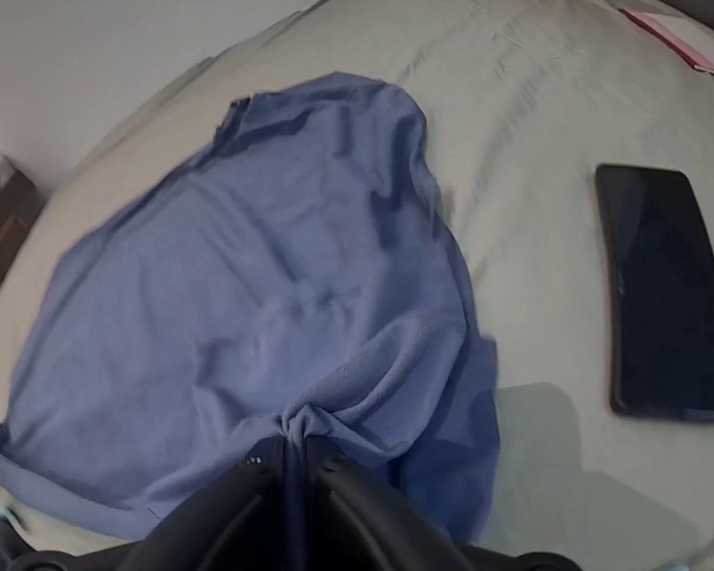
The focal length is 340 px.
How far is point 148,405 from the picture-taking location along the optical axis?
22.1cm

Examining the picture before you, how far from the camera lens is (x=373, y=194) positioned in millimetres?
250

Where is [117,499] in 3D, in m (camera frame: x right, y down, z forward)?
(-0.175, 0.166, 0.183)

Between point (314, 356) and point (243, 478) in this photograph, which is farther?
point (314, 356)

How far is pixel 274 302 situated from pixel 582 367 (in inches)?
7.54

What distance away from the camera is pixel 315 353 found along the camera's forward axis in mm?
200

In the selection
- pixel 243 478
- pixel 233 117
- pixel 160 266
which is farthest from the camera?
pixel 233 117

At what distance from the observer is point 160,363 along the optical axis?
0.788 feet

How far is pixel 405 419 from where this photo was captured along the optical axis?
132 millimetres

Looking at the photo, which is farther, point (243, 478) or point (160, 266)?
point (160, 266)

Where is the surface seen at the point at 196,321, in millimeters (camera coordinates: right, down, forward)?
(-127, 29, 251)

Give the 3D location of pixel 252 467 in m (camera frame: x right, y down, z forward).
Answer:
(-0.026, 0.048, 0.079)

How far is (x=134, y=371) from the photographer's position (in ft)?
0.81

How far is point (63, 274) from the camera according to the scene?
0.45 metres

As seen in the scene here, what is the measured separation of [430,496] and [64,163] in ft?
6.38

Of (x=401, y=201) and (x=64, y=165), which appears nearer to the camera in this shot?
(x=401, y=201)

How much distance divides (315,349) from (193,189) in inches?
12.22

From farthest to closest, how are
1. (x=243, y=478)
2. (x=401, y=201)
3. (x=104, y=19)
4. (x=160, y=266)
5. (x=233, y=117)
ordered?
(x=104, y=19) → (x=233, y=117) → (x=160, y=266) → (x=401, y=201) → (x=243, y=478)

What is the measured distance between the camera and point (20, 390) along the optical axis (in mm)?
312

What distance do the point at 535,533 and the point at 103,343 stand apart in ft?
1.28

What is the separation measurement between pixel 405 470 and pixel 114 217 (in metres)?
0.56

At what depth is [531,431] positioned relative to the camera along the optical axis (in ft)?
0.48

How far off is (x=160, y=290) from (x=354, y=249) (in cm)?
20.5
